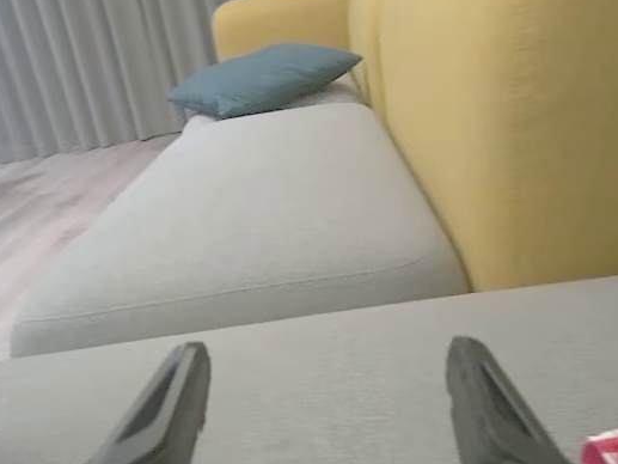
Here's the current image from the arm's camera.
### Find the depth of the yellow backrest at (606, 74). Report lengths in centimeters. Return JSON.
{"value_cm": 52.4}

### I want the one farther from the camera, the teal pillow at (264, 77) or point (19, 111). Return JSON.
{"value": "point (19, 111)"}

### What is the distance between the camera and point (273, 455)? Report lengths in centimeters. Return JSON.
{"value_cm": 32.1}

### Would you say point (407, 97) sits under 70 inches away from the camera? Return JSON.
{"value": true}

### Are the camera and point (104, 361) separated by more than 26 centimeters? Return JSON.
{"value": true}

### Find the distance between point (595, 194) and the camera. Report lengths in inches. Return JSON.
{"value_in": 22.0}

